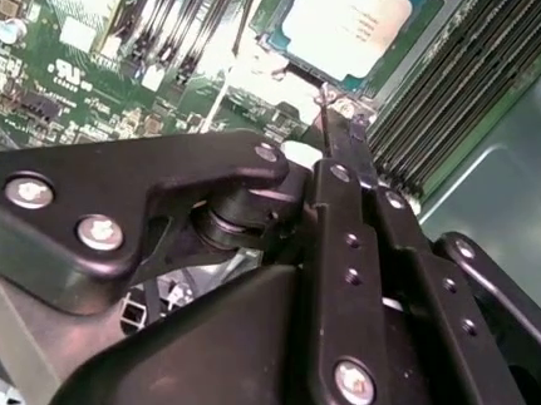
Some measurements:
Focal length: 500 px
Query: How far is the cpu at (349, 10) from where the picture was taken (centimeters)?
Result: 19.6 centimeters
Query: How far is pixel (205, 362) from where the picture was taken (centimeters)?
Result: 6.4 centimeters
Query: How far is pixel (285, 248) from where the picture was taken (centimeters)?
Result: 11.0 centimeters
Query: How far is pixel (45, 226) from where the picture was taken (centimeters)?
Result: 6.7 centimeters
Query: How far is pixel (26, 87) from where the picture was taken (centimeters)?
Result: 23.2 centimeters
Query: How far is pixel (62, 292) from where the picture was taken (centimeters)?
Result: 6.7 centimeters
